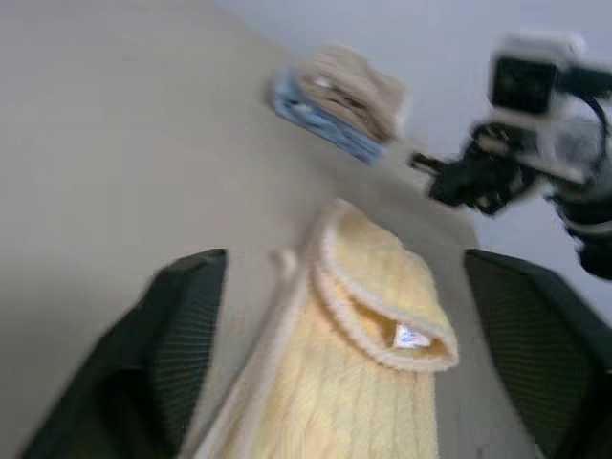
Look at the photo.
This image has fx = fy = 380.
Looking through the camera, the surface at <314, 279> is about 264 mm away.
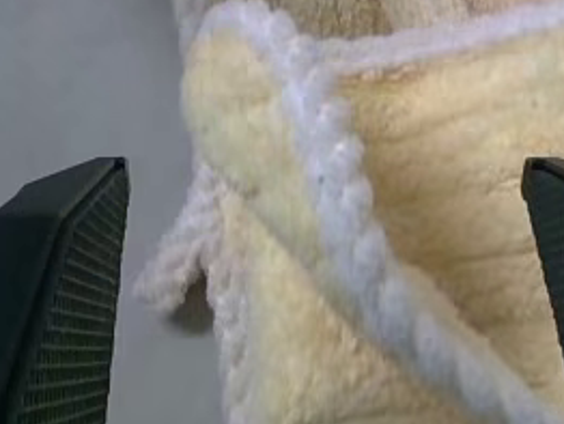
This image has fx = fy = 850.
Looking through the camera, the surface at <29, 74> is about 217 mm away.
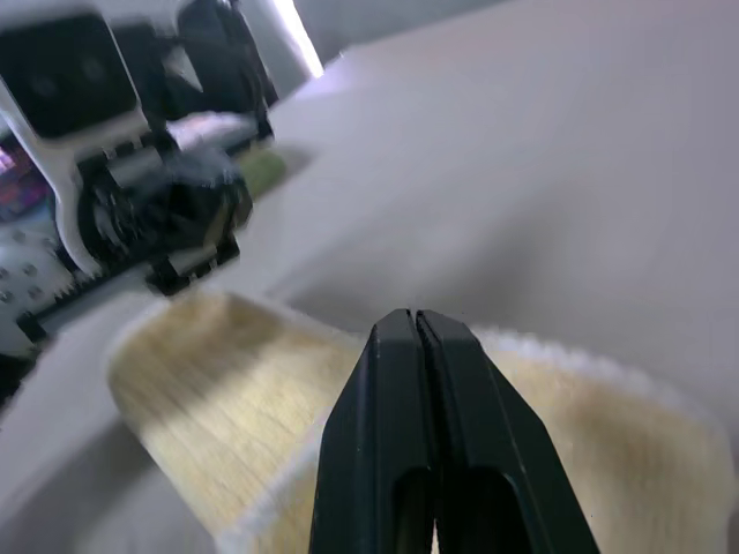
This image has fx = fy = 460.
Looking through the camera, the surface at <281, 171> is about 508 mm away.
